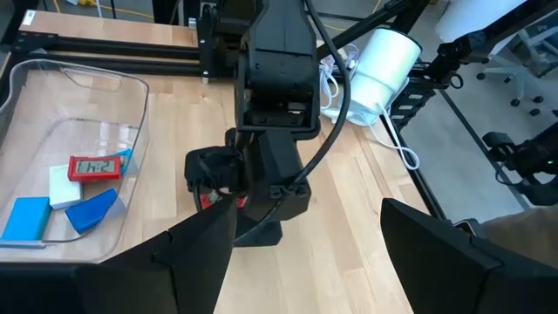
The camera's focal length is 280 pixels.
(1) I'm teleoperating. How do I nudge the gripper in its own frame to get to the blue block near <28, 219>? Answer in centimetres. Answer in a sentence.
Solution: The end effector reaches the blue block near <28, 219> with its fingertips after moving 33.4 centimeters left, 13.7 centimeters down and 21.1 centimeters forward.
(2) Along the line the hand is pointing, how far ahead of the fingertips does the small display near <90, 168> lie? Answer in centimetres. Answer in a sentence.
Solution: Measured along the approach axis, the fingertips are short of the small display near <90, 168> by 27.7 centimeters.
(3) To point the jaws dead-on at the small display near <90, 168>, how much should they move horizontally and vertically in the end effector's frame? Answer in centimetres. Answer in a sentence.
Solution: The alignment correction needed for the small display near <90, 168> in the gripper frame is 28.7 centimeters left and 9.4 centimeters down.
